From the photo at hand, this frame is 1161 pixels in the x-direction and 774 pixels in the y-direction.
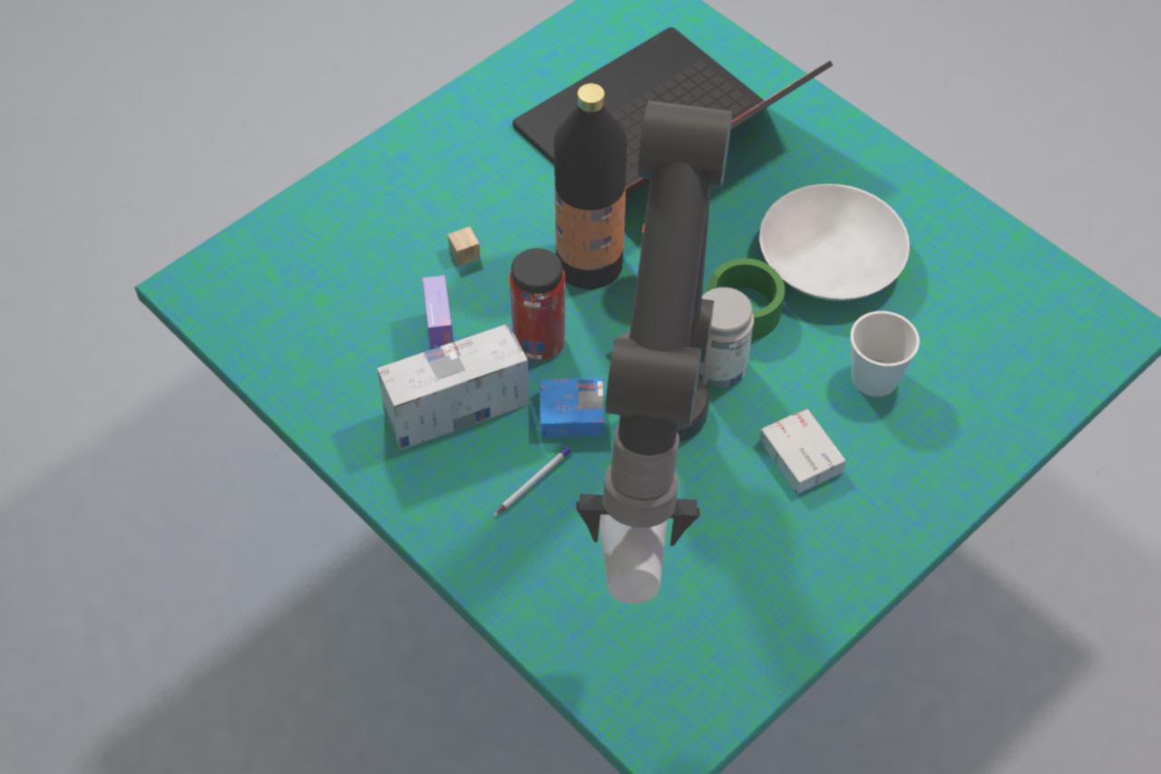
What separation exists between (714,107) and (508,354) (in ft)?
1.853

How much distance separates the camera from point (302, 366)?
6.913ft

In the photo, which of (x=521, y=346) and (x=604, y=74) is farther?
(x=604, y=74)

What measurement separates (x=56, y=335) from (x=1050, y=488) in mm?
1716

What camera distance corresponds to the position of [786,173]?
2295mm

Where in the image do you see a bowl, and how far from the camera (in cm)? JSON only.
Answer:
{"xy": [834, 241], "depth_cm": 222.0}

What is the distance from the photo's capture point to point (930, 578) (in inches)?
104.94

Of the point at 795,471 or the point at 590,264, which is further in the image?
the point at 590,264

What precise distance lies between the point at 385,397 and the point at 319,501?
789 millimetres

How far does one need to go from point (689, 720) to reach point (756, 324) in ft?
1.732

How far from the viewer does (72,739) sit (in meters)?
2.508

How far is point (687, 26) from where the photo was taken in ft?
8.071

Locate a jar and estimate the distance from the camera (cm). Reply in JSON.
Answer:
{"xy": [538, 303], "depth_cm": 200.9}

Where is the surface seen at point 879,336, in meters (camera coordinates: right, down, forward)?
(0.370, -0.062, 2.082)

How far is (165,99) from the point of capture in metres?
3.268

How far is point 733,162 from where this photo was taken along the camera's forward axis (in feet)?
7.566

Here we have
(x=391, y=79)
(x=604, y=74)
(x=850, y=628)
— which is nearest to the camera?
(x=850, y=628)

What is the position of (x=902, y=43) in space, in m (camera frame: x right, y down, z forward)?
(0.644, -0.686, 3.360)

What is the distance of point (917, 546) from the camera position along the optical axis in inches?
77.16
